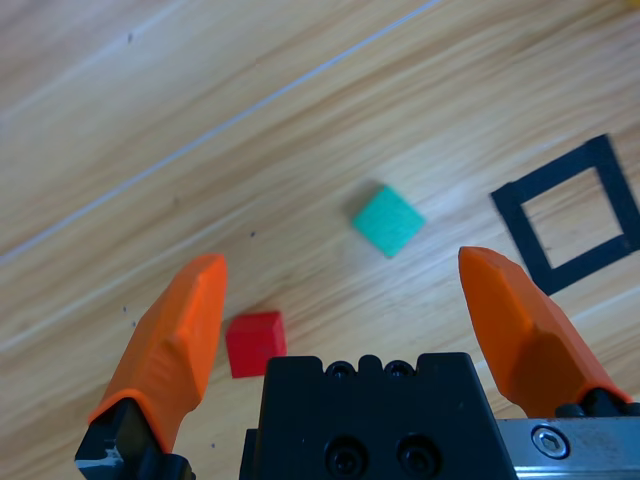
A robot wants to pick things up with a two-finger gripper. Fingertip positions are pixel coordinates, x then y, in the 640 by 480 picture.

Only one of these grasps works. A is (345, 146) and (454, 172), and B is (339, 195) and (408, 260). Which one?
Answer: B

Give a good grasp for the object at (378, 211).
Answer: [[355, 192], [412, 243]]

